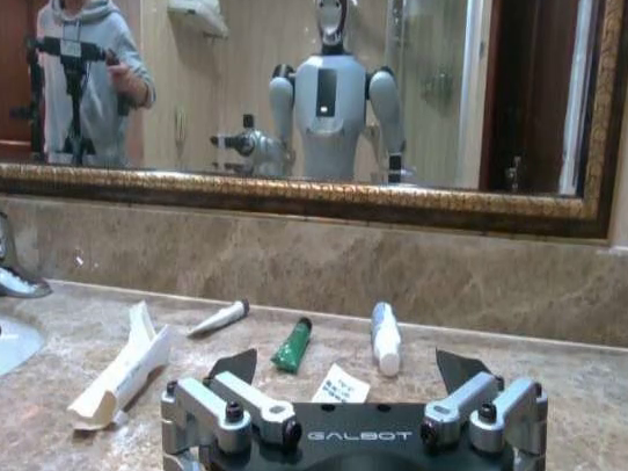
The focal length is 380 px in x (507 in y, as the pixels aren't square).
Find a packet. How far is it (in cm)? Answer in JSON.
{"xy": [123, 371], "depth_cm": 40.4}
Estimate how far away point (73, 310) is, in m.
0.64
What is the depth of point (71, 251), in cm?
75.1
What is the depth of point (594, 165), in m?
0.55
